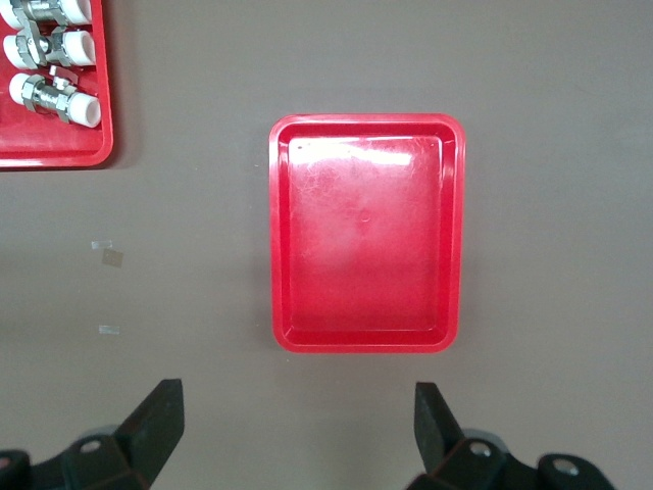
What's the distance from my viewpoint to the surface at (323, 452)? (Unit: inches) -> It's about 24.6 inches away.
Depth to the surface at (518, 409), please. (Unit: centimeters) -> The depth is 60.9 centimeters.
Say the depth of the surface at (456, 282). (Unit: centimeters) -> 55.6 centimeters, roughly.
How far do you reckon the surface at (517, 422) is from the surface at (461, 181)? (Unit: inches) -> approx 15.3 inches
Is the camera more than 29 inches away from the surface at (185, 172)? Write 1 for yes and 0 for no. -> 0
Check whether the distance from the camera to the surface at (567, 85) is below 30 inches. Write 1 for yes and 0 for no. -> 1
